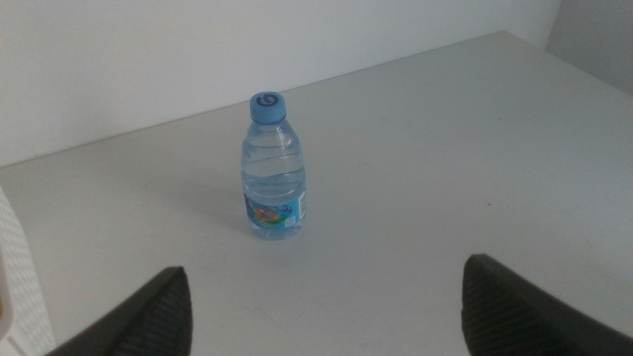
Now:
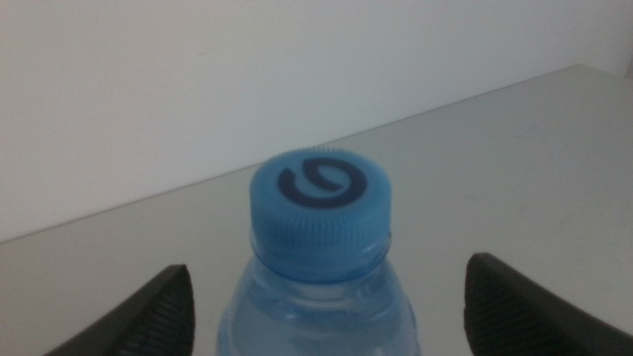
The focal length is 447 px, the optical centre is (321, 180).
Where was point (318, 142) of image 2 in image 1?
[307, 82]
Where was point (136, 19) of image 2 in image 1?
[204, 21]
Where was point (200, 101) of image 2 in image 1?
[236, 60]
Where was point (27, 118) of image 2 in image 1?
[153, 71]
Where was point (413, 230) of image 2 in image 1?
[350, 133]
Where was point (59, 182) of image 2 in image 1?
[166, 104]
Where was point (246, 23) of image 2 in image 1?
[260, 18]
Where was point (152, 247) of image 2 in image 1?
[214, 138]
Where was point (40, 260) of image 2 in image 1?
[161, 142]
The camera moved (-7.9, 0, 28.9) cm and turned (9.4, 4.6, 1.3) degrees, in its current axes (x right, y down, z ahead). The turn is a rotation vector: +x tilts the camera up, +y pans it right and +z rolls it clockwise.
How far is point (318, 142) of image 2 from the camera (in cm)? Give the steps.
In image 1: (307, 82)
Lens distortion: small
Without the rotation = (307, 82) rotated by (-9.4, -4.6, -1.3) degrees = (270, 157)
Shift in x = 270 − 318 = -48 px
Pixels from centre = 270 − 321 = -51 px
Depth = (focal length × move right − pixels from centre × move ahead) / shift = (447 × (-7.9) − (-51) × 28.9) / (-48) = (-3531.3 − (-1473.9)) / (-48) = -2057.4 / (-48) = 42.9 cm
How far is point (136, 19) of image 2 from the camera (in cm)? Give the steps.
In image 1: (204, 21)
Lens distortion: small
Without the rotation = (204, 21) rotated by (-9.4, -4.6, -1.3) degrees = (168, 100)
Shift in y = 100 − 19 = 81 px
Pixels from centre = 100 − 180 = -80 px
Depth = (focal length × move down − pixels from centre × move ahead) / shift = (447 × 0 − (-80) × 28.9) / 81 = (0 − (-2312)) / 81 = 2312 / 81 = 28.5 cm
